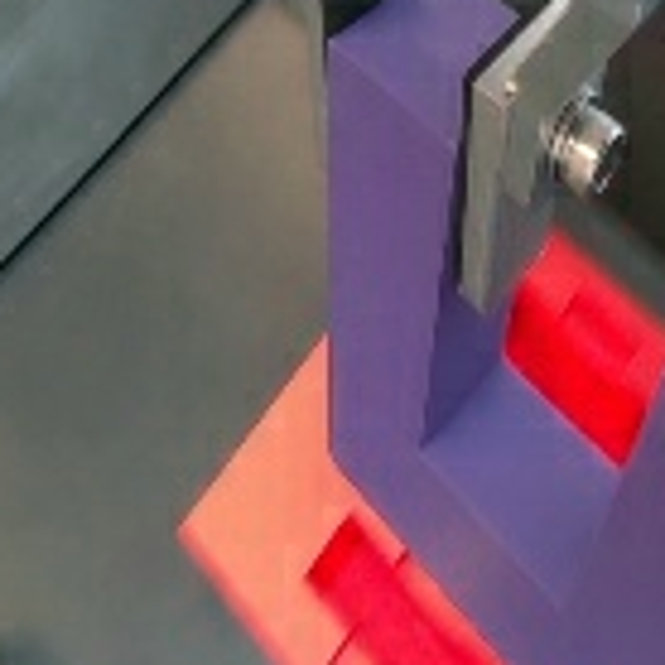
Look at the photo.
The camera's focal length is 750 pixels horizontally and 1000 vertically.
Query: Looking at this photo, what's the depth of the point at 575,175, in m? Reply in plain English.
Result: The range from the camera to the point at 575,175 is 0.112 meters.
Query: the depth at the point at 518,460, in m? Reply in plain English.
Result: Measured from the camera, the point at 518,460 is 0.170 meters away.
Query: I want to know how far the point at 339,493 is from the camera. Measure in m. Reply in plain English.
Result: The point at 339,493 lies at roughly 0.393 meters from the camera.
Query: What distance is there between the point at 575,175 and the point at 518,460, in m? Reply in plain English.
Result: Straight-line distance, the point at 575,175 to the point at 518,460: 0.071 meters.
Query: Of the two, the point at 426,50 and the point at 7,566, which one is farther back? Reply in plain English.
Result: Measured from the camera, the farther of the point at 426,50 and the point at 7,566 is the point at 7,566.
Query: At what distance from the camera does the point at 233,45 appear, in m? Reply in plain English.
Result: In this image, the depth of the point at 233,45 is roughly 0.573 meters.
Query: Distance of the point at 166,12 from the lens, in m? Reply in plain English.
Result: Along the camera's viewing axis, the point at 166,12 is 0.559 meters out.
